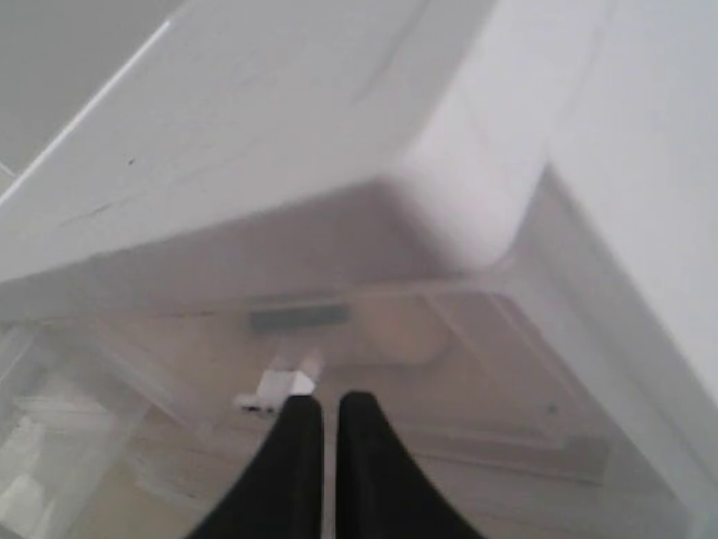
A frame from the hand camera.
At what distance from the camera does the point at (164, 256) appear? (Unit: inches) around 5.0 inches
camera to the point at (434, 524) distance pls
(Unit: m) around 0.078 meters
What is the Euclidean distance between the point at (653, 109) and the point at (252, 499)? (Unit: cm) around 9.6 centimeters
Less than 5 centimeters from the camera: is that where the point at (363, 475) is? no
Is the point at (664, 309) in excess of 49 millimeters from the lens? yes
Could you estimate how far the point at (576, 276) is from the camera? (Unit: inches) around 4.4 inches
